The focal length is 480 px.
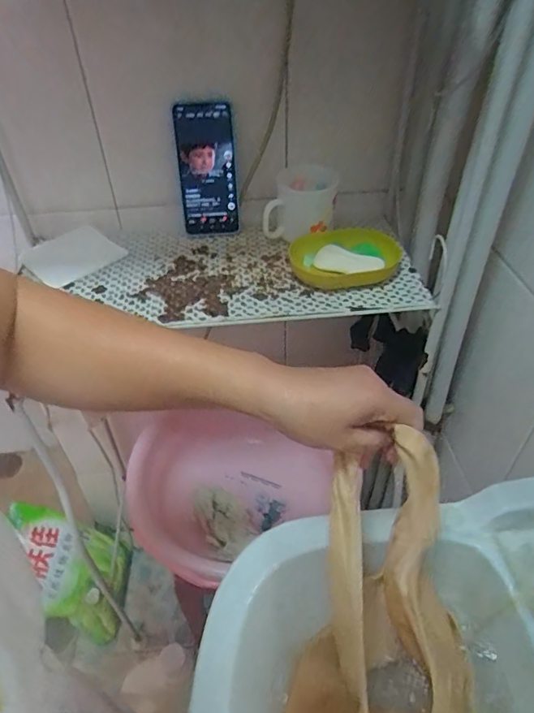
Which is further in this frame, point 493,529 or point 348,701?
point 493,529

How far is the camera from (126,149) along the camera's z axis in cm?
64.5

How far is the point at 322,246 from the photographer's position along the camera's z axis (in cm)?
62.3

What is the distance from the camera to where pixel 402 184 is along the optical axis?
676 mm

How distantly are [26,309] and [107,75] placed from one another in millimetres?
402

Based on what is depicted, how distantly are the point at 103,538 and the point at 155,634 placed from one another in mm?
262

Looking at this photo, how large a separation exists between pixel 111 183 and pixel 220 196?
0.515 ft

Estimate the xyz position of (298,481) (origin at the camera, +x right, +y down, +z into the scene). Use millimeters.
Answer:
(58, 232, 887)

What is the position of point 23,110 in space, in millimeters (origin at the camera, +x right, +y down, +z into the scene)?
(-316, -319, 619)

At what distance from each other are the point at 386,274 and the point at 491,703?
43.7 centimetres

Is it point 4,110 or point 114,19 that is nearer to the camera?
point 114,19

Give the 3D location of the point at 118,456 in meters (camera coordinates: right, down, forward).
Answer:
(-0.324, 0.218, 1.036)

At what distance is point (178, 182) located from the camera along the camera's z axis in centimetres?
65.1

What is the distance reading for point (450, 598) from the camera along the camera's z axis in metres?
0.479

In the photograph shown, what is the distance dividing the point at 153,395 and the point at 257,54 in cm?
46.4

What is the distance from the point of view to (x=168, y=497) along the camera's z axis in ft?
2.788

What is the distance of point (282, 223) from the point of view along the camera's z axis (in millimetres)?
654

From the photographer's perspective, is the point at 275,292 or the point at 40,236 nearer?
the point at 275,292

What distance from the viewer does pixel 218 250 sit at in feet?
2.147

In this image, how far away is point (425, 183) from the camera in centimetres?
64.9

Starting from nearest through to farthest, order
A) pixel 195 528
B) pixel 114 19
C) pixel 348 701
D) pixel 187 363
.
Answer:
pixel 187 363 → pixel 348 701 → pixel 114 19 → pixel 195 528

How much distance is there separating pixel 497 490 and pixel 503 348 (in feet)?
0.725

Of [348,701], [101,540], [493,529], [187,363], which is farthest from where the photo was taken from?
[101,540]
